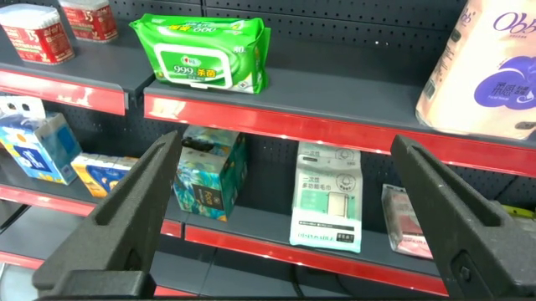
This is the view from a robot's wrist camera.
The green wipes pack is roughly 0.102 m across.
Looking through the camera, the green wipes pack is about 0.377 m away.
